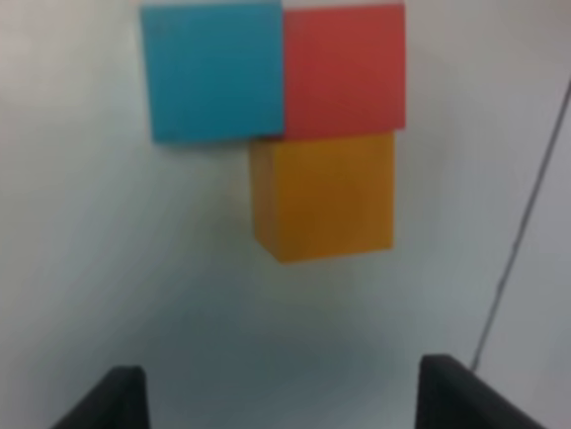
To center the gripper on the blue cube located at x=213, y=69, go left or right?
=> Left
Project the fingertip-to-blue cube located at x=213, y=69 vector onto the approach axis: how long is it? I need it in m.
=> About 0.075 m
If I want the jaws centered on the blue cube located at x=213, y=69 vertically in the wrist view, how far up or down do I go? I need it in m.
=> 0.054 m up
